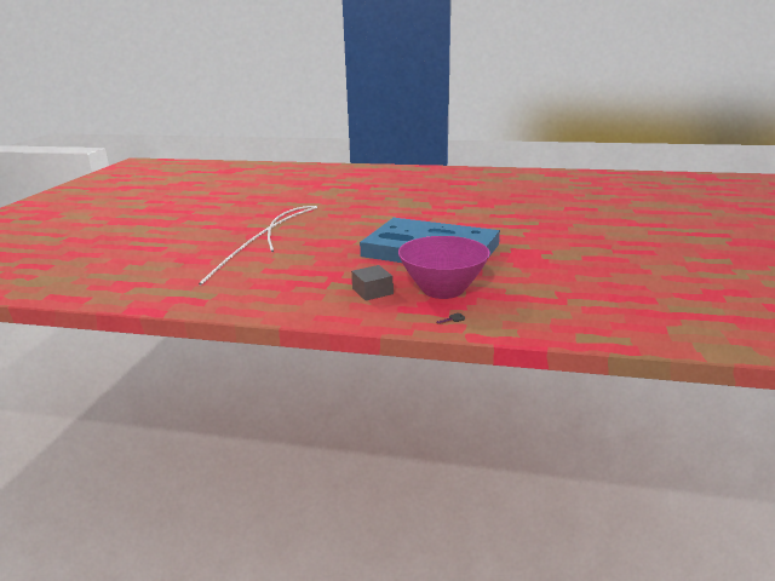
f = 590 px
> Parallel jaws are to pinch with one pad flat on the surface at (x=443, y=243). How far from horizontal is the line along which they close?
24 deg
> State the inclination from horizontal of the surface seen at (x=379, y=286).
89 deg
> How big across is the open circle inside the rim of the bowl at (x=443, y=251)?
5.2 inches
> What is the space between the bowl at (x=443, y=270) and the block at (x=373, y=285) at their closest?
0.9 inches
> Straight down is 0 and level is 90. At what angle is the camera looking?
65 deg
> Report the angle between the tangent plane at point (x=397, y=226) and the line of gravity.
88 deg
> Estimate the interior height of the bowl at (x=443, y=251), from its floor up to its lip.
2.2 inches
